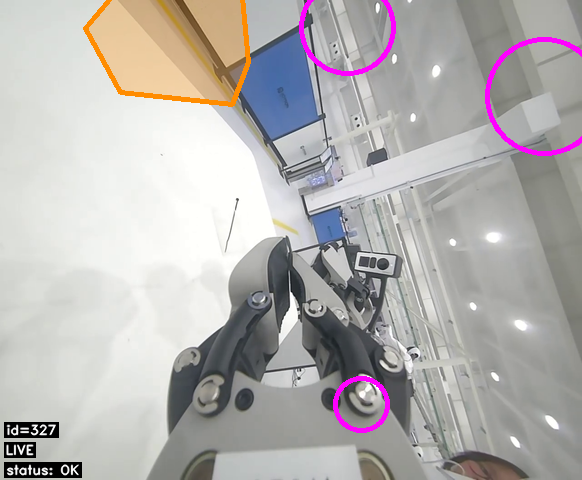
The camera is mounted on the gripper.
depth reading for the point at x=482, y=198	2.92 m
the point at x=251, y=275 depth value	0.10 m
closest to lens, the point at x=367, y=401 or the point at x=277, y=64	The point at x=367, y=401
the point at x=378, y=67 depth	4.10 m
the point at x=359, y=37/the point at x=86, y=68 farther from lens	The point at x=359, y=37
